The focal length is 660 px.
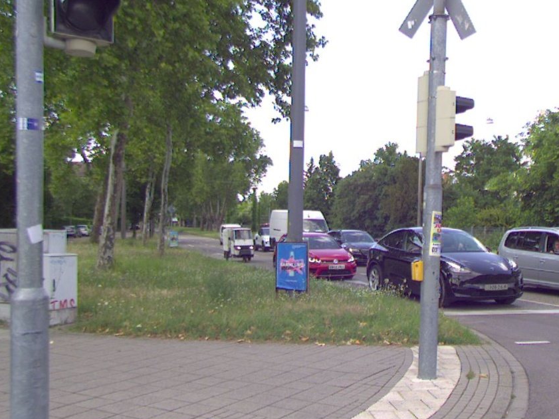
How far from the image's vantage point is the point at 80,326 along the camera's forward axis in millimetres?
9969

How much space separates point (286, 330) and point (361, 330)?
1.05 m

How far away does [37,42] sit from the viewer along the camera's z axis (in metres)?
3.11

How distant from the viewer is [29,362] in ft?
25.2

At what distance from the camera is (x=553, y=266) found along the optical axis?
15055 millimetres

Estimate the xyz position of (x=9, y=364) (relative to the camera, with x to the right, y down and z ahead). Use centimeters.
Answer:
(-295, 166, 758)

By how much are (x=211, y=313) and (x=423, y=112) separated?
5725 mm

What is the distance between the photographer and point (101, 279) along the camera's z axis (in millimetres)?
15597

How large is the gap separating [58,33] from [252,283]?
1229cm

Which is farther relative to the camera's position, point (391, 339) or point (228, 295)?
point (228, 295)

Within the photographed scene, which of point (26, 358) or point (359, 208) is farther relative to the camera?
point (359, 208)

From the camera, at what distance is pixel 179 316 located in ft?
33.4

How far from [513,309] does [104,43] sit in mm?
10735

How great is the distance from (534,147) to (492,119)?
10.9ft

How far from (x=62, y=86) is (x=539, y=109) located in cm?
3090

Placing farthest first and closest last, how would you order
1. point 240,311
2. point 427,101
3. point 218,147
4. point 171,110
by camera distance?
point 218,147
point 171,110
point 240,311
point 427,101

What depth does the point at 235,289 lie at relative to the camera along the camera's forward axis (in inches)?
553

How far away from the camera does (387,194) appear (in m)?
73.3

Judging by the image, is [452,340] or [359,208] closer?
[452,340]

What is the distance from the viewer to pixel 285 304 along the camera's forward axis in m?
11.3

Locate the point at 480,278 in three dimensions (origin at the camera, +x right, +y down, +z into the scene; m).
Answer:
(4.00, 1.31, 12.66)

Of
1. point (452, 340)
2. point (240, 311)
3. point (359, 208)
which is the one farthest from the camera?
point (359, 208)

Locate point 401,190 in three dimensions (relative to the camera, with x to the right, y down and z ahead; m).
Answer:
(12.72, -1.95, 67.80)
